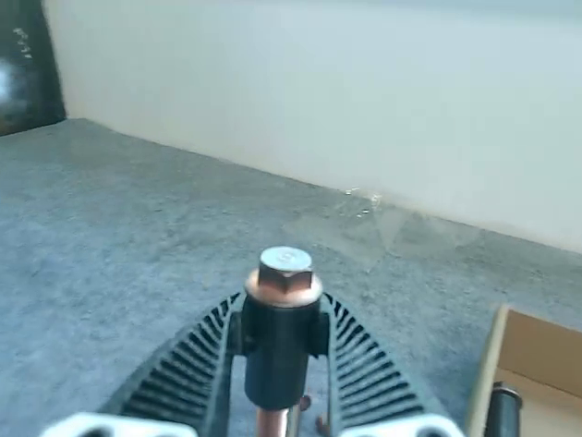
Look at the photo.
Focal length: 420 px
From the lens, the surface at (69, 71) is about 705 mm away.
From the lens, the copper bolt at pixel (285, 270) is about 107 mm away.
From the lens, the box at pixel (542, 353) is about 258 mm away.
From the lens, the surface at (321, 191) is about 521 mm away.
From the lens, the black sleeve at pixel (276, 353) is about 112 mm away.
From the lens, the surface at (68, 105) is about 743 mm away.
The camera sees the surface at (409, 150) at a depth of 462 mm.
